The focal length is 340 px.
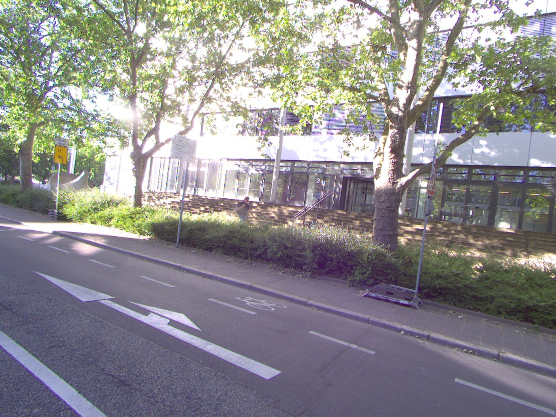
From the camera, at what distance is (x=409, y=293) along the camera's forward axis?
7.18 meters

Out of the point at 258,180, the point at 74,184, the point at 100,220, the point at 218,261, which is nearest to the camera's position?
the point at 218,261

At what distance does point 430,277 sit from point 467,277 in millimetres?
770

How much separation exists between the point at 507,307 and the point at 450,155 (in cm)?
373

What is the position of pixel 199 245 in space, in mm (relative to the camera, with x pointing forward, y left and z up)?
(11095, 2527, -1152)

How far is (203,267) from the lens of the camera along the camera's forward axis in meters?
8.78

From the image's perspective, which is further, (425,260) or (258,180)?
(258,180)

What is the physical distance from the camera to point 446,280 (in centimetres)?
742

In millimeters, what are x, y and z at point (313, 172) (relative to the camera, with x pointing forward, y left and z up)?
(23723, -2434, 2346)

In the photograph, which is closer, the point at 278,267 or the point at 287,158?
the point at 278,267

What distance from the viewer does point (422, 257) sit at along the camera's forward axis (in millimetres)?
8618

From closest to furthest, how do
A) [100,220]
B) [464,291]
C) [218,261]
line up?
[464,291] < [218,261] < [100,220]

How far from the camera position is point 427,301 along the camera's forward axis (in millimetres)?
7383

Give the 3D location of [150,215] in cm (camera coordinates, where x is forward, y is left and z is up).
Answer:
(1370, 506, -27)

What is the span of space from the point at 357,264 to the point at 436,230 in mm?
8097

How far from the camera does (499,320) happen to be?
261 inches

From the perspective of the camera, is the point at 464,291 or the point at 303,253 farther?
the point at 303,253

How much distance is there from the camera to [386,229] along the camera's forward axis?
8.58 metres

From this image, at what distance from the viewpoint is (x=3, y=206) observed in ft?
62.2

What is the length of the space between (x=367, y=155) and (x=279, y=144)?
5628mm

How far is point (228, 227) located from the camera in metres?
11.7

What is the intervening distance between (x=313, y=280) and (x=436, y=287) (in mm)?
2822

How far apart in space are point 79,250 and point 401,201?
28.6 ft
